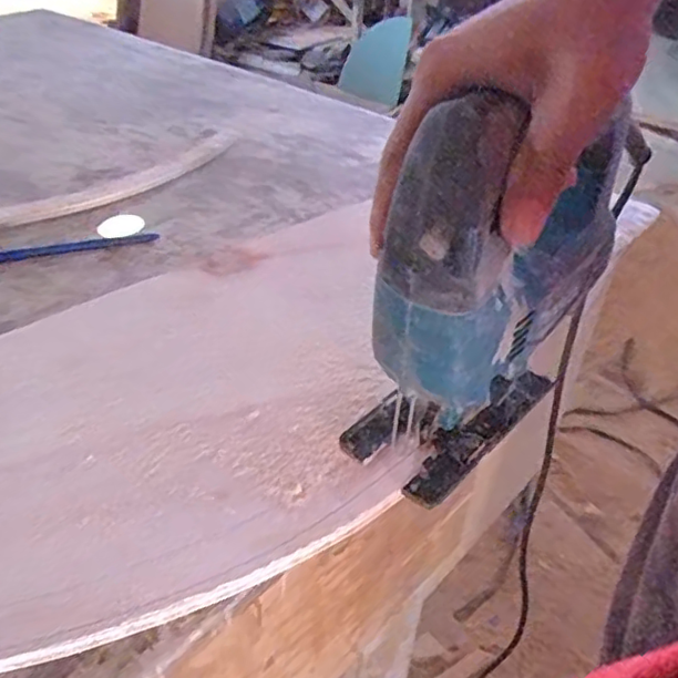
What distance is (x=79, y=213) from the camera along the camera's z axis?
61.5 cm

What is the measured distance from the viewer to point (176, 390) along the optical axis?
0.416m

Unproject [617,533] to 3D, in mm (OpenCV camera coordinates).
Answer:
(594, 414, 1405)

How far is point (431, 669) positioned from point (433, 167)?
42.13 inches

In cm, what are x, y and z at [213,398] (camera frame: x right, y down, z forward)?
(-7.8, 3.7, 41.1)

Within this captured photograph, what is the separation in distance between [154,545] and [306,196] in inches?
16.51

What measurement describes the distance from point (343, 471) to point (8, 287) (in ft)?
1.055

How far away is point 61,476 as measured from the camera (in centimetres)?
35.9

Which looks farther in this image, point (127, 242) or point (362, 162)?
point (362, 162)

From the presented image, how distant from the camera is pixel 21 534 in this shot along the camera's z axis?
0.330m

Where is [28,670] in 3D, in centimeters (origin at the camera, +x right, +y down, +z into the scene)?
(-13.5, 14.4, 28.6)

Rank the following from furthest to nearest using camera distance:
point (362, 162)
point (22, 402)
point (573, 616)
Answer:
point (573, 616) → point (362, 162) → point (22, 402)

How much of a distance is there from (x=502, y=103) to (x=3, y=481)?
313 mm

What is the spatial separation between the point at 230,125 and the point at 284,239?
303 millimetres

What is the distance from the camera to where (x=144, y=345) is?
450 millimetres

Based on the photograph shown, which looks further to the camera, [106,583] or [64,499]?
[64,499]

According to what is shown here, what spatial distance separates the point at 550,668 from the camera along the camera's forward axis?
124.1cm

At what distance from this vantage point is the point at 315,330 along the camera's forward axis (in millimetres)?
470

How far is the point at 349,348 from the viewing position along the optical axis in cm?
45.9

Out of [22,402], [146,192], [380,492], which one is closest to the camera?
[380,492]

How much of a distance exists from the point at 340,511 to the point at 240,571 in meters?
0.060

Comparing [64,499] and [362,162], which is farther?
[362,162]

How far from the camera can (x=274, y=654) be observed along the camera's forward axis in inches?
15.37
